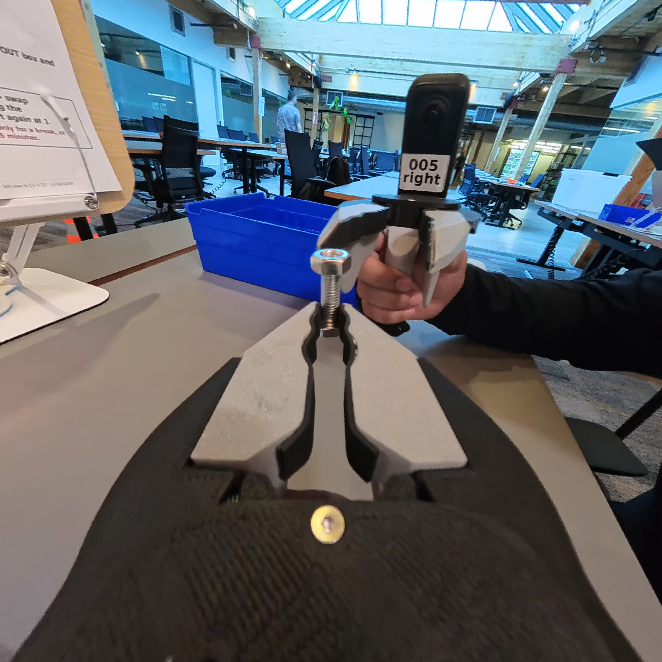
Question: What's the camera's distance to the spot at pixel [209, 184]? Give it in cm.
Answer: Around 460.2 centimeters.

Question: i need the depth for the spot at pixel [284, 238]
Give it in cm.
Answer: Around 37.0 centimeters.

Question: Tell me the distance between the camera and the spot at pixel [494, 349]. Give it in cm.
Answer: Around 36.8 centimeters.

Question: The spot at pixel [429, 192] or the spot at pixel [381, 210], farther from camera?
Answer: The spot at pixel [429, 192].

